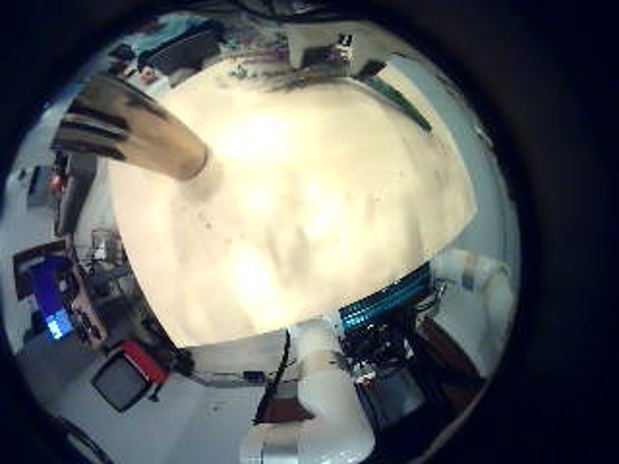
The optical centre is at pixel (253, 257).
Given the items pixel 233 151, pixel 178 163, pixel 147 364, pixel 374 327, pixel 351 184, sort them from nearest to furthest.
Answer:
pixel 178 163
pixel 351 184
pixel 233 151
pixel 374 327
pixel 147 364

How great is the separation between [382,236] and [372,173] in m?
0.132

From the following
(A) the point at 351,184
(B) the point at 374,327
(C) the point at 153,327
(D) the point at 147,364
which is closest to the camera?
(A) the point at 351,184

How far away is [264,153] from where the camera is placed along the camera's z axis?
24.3cm

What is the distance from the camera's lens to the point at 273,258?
0.283 metres

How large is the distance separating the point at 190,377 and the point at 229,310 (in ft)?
6.553

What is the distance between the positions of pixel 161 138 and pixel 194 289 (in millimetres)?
309

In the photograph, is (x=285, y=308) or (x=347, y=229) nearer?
(x=347, y=229)

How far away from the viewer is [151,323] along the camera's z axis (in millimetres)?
1234

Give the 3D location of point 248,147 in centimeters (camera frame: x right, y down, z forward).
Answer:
(-1.3, -21.8, 24.4)

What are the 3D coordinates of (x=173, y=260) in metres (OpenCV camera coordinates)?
(-0.200, 0.007, 0.324)

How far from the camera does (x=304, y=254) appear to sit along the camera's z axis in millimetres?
271

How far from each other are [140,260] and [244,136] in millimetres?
413

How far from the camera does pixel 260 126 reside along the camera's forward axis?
230 mm

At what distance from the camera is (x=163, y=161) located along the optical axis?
0.175m

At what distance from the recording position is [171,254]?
32.2 centimetres

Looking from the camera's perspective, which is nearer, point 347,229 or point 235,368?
point 347,229

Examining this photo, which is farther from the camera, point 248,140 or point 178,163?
point 248,140

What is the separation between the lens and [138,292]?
1269mm

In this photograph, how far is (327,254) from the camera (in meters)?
0.263

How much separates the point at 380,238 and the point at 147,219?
1.776ft

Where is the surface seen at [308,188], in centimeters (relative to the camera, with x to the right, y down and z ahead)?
(9.9, -12.8, 24.4)

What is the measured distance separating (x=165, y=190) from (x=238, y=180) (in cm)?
18.6
